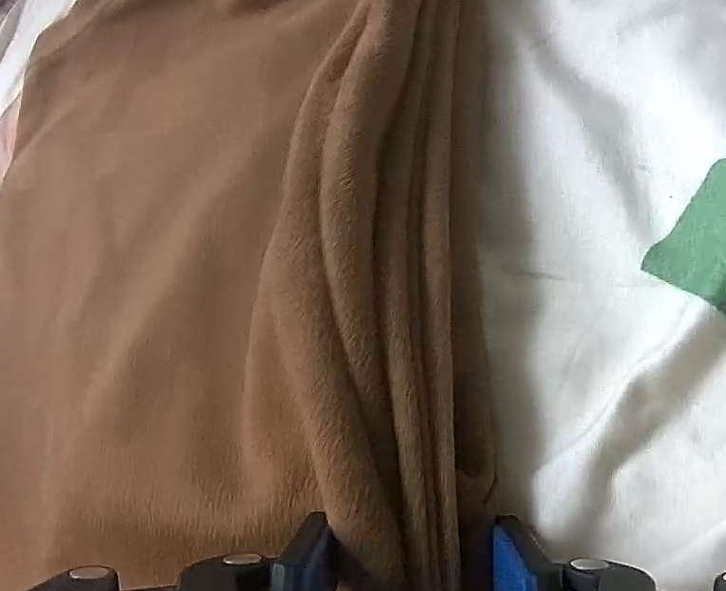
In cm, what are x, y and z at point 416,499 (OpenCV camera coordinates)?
(1.1, 4.1, 13.7)

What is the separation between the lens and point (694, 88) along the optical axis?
175 mm

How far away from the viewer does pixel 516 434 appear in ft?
0.543

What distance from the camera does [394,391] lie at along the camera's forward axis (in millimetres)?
149

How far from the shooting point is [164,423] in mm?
192

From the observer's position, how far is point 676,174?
0.169 metres

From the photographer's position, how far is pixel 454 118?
0.213m

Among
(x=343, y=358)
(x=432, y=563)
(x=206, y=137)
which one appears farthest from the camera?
(x=206, y=137)

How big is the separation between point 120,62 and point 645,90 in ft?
0.783

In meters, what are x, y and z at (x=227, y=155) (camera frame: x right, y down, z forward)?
(-0.045, -0.046, 0.224)

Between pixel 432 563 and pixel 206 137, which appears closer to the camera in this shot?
pixel 432 563

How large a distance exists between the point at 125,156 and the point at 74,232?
0.036 metres

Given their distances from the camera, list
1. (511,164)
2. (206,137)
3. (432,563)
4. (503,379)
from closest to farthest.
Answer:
(432,563) < (503,379) < (511,164) < (206,137)

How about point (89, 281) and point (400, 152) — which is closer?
point (400, 152)

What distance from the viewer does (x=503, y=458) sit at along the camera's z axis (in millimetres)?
163

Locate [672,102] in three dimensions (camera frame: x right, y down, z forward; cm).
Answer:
(8.5, -5.6, 17.7)

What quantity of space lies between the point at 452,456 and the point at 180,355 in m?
0.092

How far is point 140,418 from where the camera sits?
19.7 cm

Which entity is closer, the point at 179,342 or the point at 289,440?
the point at 289,440

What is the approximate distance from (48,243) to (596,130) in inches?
8.53

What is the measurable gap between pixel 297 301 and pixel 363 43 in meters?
0.089

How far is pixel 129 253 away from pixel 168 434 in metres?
0.075

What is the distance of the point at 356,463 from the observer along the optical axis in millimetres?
140
